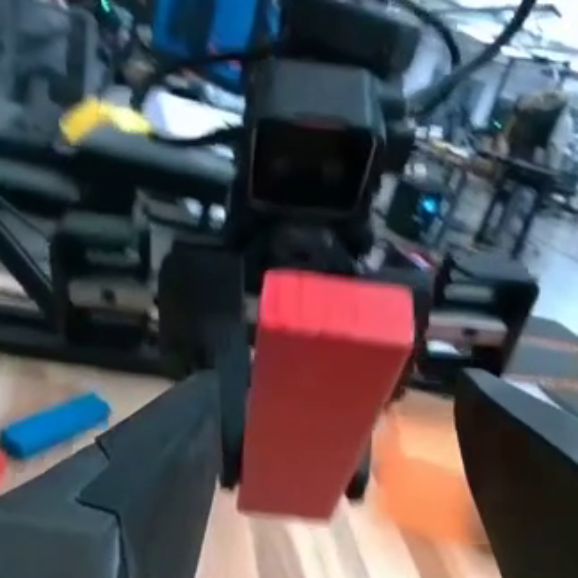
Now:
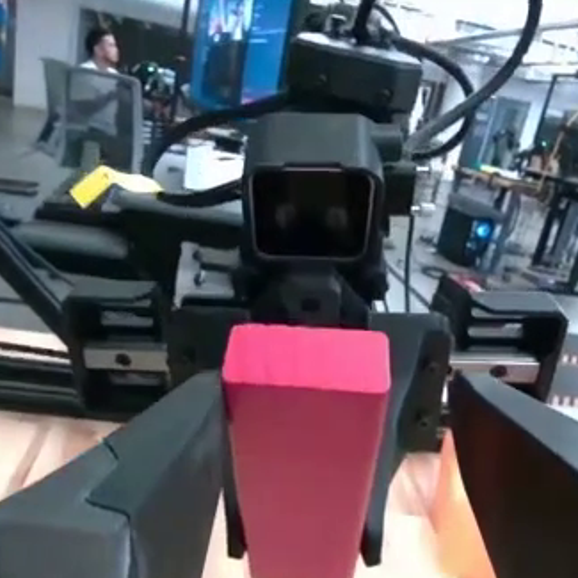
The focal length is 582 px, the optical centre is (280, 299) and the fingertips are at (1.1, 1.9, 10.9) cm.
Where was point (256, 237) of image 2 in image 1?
[253, 185]
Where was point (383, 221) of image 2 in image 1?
[376, 180]
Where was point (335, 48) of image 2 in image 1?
out of view
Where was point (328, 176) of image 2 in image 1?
[328, 131]
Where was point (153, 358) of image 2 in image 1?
[139, 297]
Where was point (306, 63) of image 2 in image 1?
[310, 11]
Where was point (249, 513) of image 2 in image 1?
[252, 448]
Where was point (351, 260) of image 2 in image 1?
[342, 216]
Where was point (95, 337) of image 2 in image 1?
[79, 272]
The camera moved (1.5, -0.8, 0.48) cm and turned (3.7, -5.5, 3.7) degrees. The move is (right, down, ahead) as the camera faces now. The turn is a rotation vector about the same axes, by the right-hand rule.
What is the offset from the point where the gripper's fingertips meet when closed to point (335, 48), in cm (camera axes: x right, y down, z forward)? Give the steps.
In image 1: out of view, so can't triangulate
Depth: about 24.7 cm
Right of the camera = (x - centre x) * depth / focal length = (335 - 280) * 24.7 / 582 = 2.3 cm
Down from the camera = (y - centre y) * depth / focal length = (48 - 299) * 24.7 / 582 = -10.7 cm
Offset = (right, down, depth) - fingertips = (2.3, -10.7, 24.7) - (1.1, 1.9, 10.9) = (1.2, -12.6, 13.8) cm
Between the fingers? no
